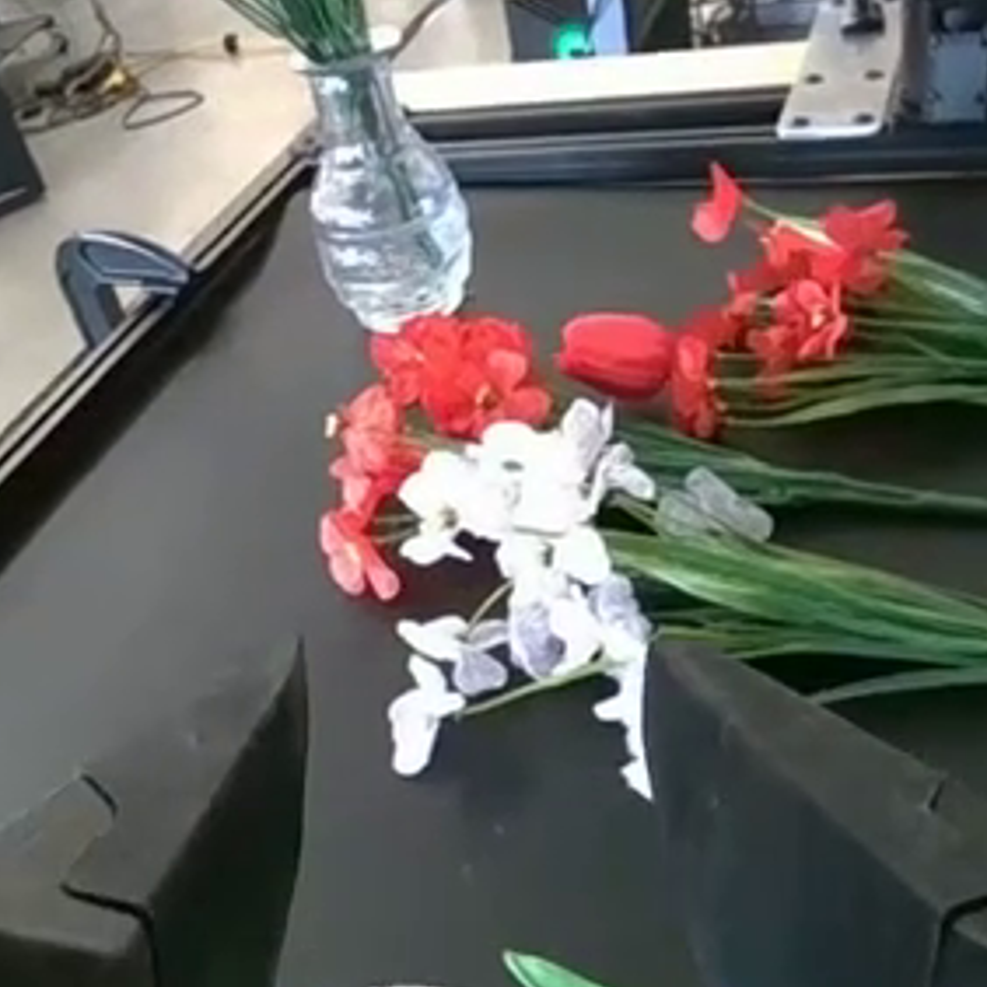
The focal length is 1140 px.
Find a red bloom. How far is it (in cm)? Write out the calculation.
Location: (344, 533)
Opposite edges: (329, 511), (375, 597)
Size in pixels = sqrt((375 - 329)^2 + (597 - 511)^2) = 98 px
Real size ≈ 3.6 cm
Distance from the camera = focal length * real size / size in pixels = 1140 * 3.6 / 98 = 41.9 cm
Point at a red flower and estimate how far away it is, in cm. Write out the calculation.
Location: (614, 358)
Opposite edges: (564, 343), (670, 365)
Size in pixels = sqrt((670 - 564)^2 + (365 - 343)^2) = 108 px
Real size ≈ 4.1 cm
Distance from the camera = focal length * real size / size in pixels = 1140 * 4.1 / 108 = 43.3 cm
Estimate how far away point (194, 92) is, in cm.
376.8
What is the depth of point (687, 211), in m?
0.57
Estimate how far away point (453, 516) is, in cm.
35.4
